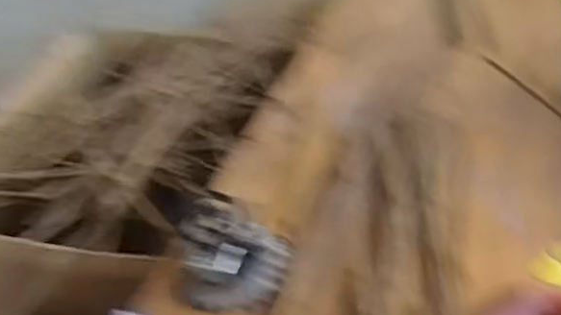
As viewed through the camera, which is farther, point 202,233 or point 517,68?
point 517,68

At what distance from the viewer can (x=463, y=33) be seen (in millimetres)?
813

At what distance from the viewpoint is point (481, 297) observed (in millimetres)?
514

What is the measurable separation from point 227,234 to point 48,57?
1.604ft

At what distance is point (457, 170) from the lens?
24.28 inches

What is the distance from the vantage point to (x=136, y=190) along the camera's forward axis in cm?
68.4

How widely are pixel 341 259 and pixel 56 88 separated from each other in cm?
53.1

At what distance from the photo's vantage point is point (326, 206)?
601mm

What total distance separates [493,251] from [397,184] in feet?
0.352

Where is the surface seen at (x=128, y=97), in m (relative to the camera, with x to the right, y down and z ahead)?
(-0.175, -0.071, 0.805)

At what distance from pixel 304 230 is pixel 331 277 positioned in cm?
6.4

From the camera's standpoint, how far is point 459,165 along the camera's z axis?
2.036 ft

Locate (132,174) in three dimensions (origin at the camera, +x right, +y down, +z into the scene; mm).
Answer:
(-148, 17, 698)

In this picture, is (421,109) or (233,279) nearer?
(233,279)

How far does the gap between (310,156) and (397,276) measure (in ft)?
0.549

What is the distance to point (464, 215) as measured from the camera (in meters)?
0.577

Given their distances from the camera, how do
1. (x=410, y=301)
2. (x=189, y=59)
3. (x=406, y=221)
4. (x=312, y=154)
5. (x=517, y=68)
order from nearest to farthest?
(x=410, y=301)
(x=406, y=221)
(x=312, y=154)
(x=517, y=68)
(x=189, y=59)

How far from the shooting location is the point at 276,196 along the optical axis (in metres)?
0.610

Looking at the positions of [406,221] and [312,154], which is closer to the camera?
[406,221]

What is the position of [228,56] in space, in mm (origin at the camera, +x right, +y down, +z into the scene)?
(-67, -135, 894)

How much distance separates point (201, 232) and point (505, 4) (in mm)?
553

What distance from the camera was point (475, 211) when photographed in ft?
1.906

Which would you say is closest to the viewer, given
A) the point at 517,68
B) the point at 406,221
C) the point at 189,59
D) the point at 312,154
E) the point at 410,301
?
the point at 410,301
